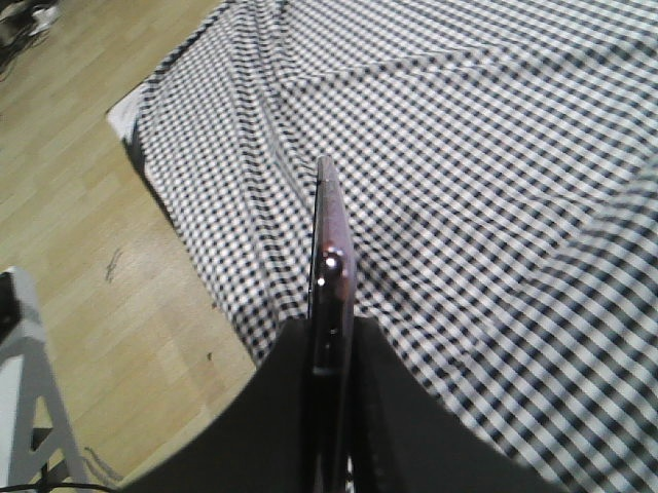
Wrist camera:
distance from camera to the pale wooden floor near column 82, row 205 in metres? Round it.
2.0 meters
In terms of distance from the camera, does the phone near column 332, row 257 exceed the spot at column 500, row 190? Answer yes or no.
no
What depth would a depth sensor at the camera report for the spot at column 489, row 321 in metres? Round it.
0.6 meters
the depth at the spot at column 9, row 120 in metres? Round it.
2.6 meters
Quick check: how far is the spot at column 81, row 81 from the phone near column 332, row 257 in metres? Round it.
2.8 meters
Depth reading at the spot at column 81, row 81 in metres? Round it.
2.5 meters
